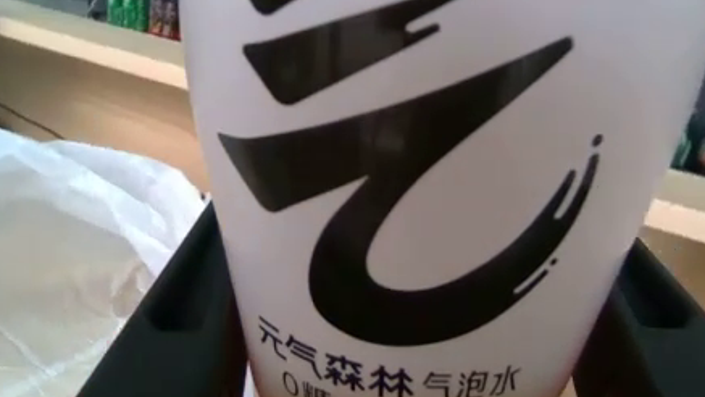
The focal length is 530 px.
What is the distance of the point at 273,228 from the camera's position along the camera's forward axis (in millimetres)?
69

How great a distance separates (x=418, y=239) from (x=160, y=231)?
1.238 feet

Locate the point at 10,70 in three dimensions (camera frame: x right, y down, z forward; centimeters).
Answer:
(-45.3, -17.0, 70.0)

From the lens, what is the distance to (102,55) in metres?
0.51

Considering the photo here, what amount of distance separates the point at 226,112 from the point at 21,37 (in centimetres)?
60.2

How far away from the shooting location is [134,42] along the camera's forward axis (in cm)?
55.7

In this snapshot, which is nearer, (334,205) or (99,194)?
(334,205)

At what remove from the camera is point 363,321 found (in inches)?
2.80

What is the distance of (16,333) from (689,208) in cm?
45.9

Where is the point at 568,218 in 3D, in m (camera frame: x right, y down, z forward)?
(0.027, 0.003, 0.065)

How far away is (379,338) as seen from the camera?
72 mm

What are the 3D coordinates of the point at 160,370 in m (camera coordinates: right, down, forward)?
(-0.026, 0.024, 0.073)

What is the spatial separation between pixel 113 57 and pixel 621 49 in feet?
1.74

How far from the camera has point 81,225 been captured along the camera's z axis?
400mm

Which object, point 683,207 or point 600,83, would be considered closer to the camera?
point 600,83

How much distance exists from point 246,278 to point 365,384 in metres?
0.02

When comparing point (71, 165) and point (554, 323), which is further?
point (71, 165)

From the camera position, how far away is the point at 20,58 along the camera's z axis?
68.5cm

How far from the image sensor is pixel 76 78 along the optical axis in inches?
25.91

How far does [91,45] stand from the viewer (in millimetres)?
513

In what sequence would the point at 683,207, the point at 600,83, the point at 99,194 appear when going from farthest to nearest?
the point at 99,194 > the point at 683,207 > the point at 600,83

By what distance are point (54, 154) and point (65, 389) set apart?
0.16 m

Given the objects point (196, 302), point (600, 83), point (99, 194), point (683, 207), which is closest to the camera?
point (600, 83)
